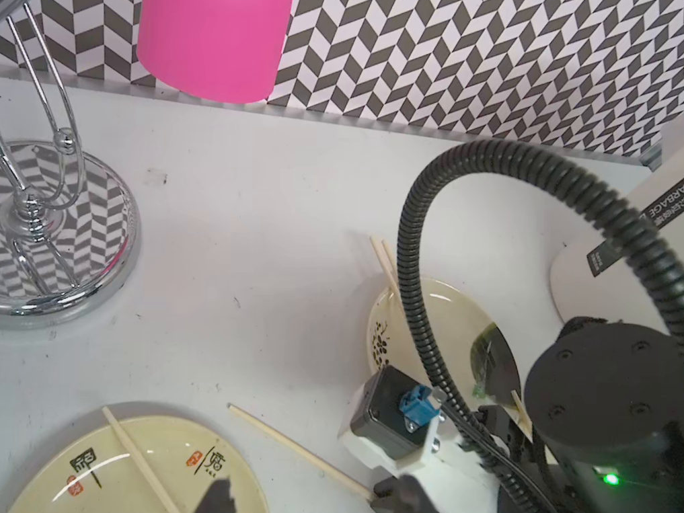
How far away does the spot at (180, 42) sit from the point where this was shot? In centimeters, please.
Maybe 22.7 cm.
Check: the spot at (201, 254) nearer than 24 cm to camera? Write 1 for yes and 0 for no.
0
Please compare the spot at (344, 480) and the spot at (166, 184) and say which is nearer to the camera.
The spot at (344, 480) is in front.
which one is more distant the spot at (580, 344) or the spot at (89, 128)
the spot at (89, 128)
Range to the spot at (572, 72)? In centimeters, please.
It's roughly 60.9 cm from the lens.
